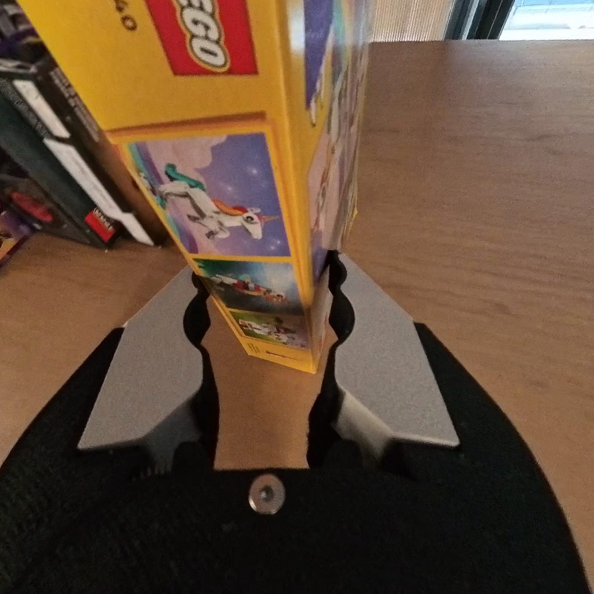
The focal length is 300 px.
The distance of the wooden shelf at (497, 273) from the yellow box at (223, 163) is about 21.5 centimeters.
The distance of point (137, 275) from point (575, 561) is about 26.0 centimeters.
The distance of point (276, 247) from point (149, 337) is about 4.5 centimeters.
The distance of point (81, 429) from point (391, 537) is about 6.1 centimeters.
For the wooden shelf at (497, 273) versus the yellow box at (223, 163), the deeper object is the wooden shelf.
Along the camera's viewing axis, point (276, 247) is 8.8 centimeters out.
